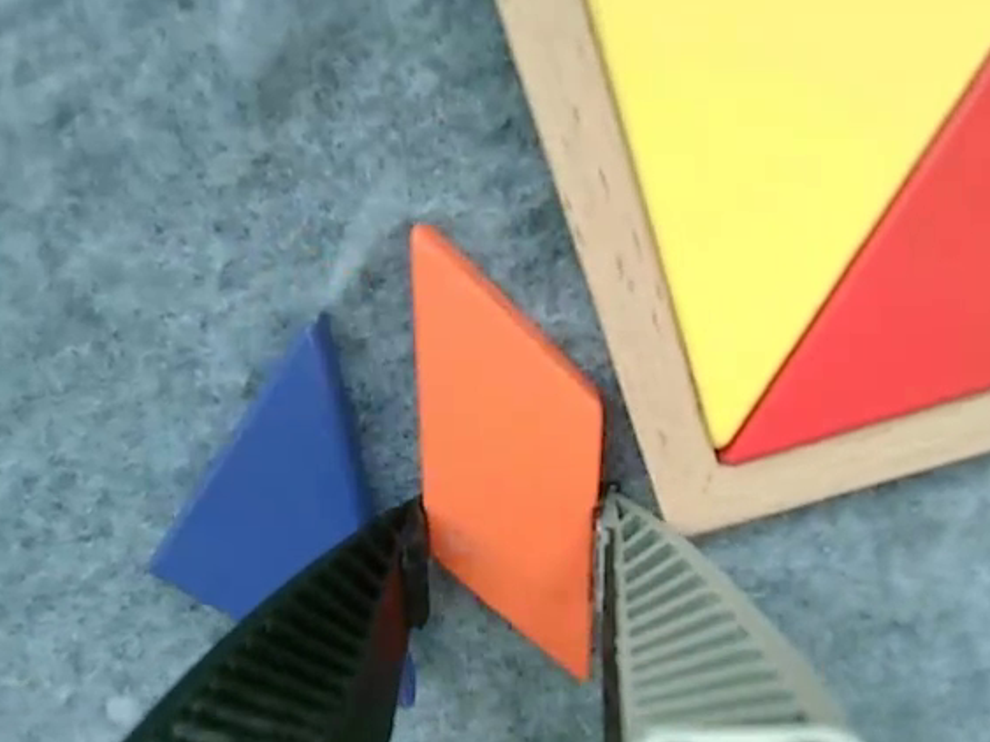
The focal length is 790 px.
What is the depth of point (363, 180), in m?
0.104
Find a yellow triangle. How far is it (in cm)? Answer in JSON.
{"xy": [783, 108], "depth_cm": 9.1}
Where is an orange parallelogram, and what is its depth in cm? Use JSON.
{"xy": [509, 412], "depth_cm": 11.0}
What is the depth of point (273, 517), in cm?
11.5
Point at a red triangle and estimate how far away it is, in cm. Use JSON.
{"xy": [934, 319], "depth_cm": 10.0}
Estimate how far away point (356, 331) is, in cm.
11.2
